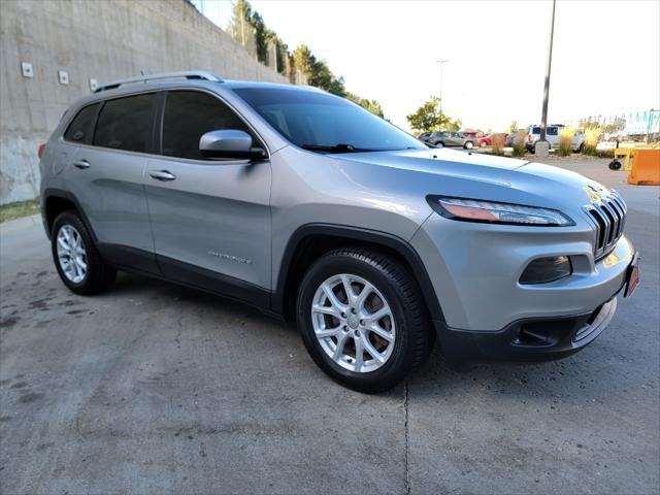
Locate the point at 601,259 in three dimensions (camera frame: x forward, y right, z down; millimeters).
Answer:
(2543, 1380, 60)

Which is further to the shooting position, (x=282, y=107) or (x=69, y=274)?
(x=69, y=274)

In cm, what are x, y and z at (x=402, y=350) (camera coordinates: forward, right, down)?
(249, 36, 51)

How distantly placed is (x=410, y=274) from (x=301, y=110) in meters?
1.58

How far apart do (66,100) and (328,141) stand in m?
9.96

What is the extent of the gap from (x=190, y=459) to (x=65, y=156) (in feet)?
10.6

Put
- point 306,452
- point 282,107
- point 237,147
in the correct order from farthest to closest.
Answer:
1. point 282,107
2. point 237,147
3. point 306,452

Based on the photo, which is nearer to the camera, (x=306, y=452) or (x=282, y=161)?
(x=306, y=452)

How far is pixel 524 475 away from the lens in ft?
6.97

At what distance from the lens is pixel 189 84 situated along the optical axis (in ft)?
11.6

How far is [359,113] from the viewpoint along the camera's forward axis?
3.96 meters

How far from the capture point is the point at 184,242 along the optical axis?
11.3ft

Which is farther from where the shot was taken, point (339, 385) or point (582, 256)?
point (339, 385)

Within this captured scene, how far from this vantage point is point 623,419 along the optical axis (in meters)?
2.51

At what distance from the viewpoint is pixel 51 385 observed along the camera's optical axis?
293 cm

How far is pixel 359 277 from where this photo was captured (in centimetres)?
260

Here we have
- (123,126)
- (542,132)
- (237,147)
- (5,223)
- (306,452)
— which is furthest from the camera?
(542,132)

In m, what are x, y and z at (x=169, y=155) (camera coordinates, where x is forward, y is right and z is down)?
(3.54, -1.13, -0.65)

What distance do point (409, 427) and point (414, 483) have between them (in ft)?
1.29

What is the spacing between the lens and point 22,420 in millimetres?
2576

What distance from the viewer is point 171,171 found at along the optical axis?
11.3ft

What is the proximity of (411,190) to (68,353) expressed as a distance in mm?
2532

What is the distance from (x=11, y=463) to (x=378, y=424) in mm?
1691
